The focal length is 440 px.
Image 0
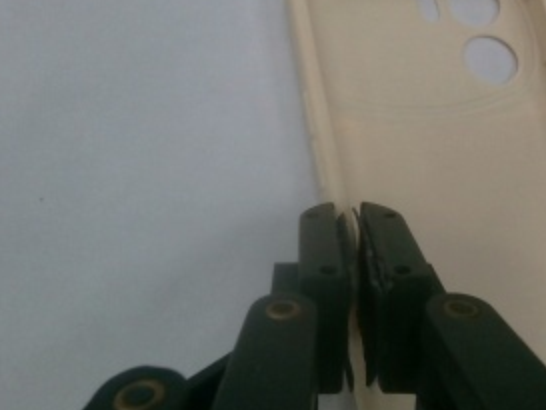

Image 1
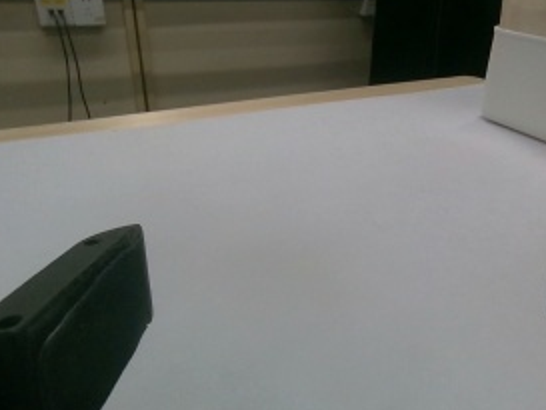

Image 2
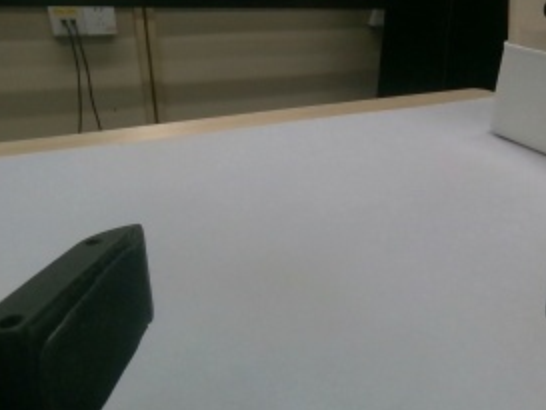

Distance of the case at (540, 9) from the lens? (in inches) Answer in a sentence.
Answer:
Along the camera's viewing axis, the case at (540, 9) is 17.1 in out.
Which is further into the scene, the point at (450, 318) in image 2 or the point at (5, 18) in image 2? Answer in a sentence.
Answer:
Between the point at (450, 318) in image 2 and the point at (5, 18) in image 2, the object deeper in the scene is the point at (5, 18) in image 2.
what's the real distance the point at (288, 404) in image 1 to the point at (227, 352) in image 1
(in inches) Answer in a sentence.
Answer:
In the real scene, the point at (288, 404) in image 1 and the point at (227, 352) in image 1 are separated by 1.5 in, point to point.
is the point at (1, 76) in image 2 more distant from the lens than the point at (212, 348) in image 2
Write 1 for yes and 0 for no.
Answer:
1
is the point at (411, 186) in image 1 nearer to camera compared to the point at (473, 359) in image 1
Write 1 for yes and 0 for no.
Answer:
0
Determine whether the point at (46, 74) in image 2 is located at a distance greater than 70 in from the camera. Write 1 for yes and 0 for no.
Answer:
0
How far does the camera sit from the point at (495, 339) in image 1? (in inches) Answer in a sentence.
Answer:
Relative to the camera, the point at (495, 339) in image 1 sits at a depth of 7.9 in.
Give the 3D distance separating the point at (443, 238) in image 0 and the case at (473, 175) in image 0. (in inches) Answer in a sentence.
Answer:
The case at (473, 175) in image 0 lies at a distance from the point at (443, 238) in image 0 of about 0.8 in.
